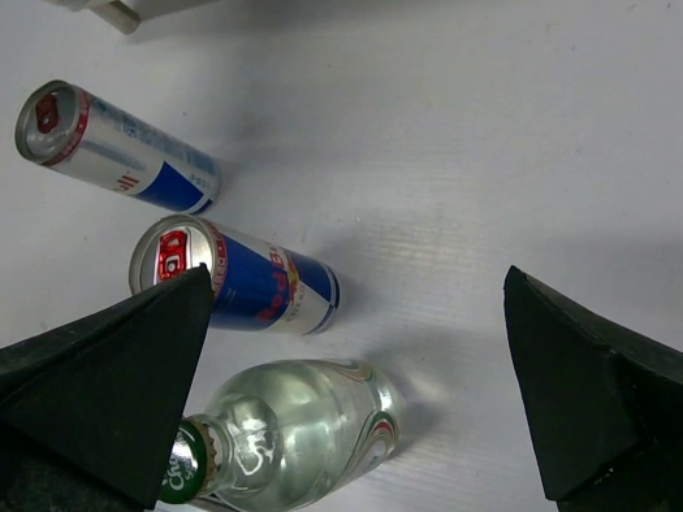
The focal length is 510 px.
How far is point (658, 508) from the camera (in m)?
0.070
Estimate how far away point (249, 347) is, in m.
0.363
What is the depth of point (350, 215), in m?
0.358
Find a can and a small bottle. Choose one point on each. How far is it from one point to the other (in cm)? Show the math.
Can: pixel (74, 134), depth: about 28.9 cm
Small bottle: pixel (294, 429), depth: about 20.4 cm
Offset in the image plane: about 19.2 cm
Depth offset = 28.9 - 20.4 = 8.5 cm
Total distance = sqrt(offset in the image plane^2 + depth offset^2) = sqrt(19.2^2 + 8.5^2) = 21.0 cm
